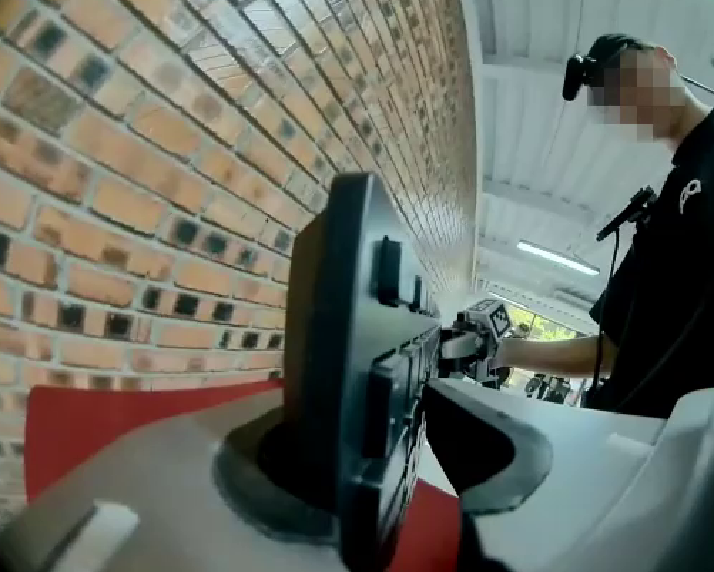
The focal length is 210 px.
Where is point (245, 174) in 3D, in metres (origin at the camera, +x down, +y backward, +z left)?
(-0.193, -0.343, 0.202)

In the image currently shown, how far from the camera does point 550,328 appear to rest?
3.794 meters

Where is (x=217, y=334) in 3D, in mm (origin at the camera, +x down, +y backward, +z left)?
(102, -421, 294)

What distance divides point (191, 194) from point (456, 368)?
55.8cm

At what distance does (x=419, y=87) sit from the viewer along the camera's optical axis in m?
0.570

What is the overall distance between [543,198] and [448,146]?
188.5 cm

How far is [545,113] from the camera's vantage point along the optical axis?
1002 mm

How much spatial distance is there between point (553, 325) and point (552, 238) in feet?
8.861

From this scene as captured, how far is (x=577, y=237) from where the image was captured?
1986mm

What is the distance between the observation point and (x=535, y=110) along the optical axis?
1.039 meters

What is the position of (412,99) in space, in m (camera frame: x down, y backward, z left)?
(-0.640, -0.575, -0.171)

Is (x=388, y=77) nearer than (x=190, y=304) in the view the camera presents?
No

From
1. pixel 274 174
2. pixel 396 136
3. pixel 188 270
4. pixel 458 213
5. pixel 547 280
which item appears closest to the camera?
pixel 188 270

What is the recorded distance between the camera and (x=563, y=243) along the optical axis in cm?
229.1

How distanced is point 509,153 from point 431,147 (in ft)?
5.226

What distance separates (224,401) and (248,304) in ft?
0.736

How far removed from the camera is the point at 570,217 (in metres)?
1.649

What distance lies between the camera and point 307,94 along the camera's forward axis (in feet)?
1.125

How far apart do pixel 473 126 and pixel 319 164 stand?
138.0 centimetres

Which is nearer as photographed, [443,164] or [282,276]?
[282,276]

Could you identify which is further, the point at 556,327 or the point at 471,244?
the point at 556,327

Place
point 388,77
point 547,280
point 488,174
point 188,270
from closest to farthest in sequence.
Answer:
point 188,270
point 388,77
point 488,174
point 547,280

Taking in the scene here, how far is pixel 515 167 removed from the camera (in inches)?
68.24
